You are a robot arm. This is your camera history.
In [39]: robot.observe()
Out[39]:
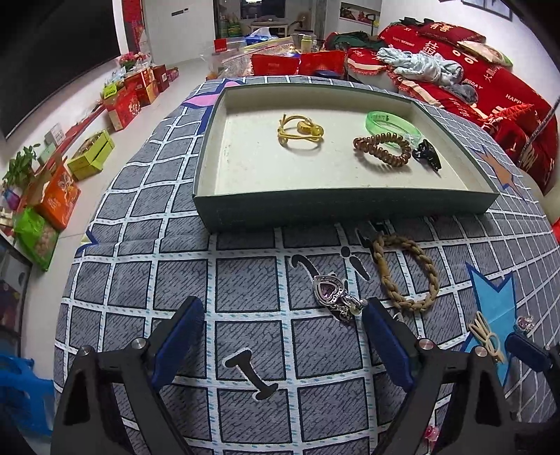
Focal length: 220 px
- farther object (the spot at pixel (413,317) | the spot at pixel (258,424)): the spot at pixel (413,317)
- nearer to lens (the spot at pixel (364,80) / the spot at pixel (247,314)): the spot at pixel (247,314)
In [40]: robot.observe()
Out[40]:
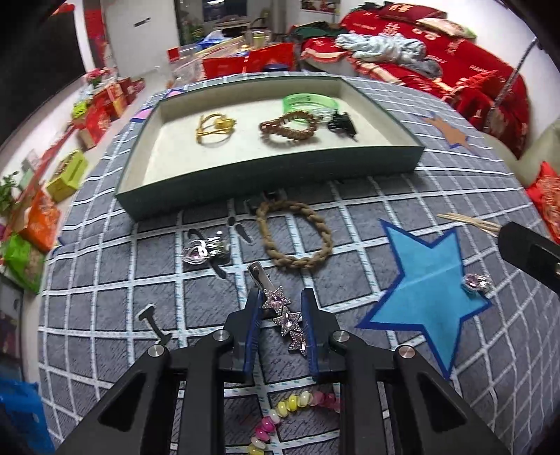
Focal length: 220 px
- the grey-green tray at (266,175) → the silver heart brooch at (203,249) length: 6cm
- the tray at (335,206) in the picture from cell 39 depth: 13cm
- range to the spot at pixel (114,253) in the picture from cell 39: 13cm
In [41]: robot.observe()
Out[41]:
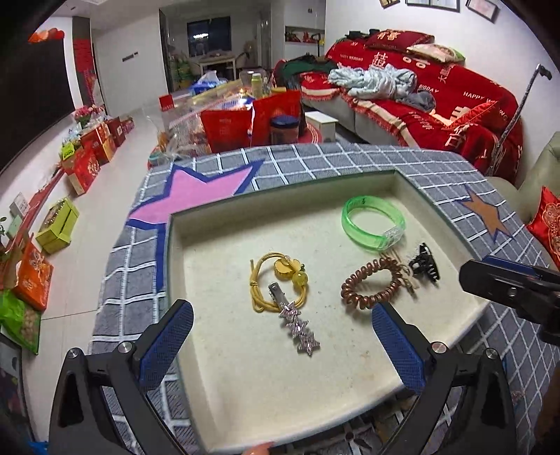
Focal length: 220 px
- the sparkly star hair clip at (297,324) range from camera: 16cm
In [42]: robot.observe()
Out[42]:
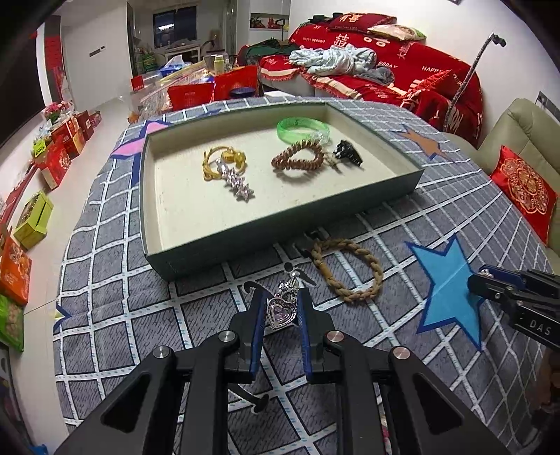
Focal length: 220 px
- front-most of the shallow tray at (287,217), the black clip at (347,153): the shallow tray
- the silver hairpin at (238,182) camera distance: 20cm
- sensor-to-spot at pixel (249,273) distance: 15cm
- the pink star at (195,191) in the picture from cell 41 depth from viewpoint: 28cm
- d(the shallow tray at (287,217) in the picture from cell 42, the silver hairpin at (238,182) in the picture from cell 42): 8cm
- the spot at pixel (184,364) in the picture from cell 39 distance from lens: 10cm
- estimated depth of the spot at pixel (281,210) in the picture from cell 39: 13cm
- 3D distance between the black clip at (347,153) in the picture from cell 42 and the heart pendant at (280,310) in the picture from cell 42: 20cm
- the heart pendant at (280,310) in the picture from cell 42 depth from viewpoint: 13cm
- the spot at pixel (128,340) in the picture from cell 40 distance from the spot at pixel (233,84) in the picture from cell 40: 29cm
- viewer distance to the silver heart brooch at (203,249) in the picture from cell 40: 12cm
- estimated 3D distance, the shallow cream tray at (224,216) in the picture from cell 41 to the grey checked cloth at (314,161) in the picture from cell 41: 19cm
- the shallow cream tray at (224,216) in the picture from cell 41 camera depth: 21cm
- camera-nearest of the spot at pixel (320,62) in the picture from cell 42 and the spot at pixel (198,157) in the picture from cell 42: the spot at pixel (198,157) in the picture from cell 42
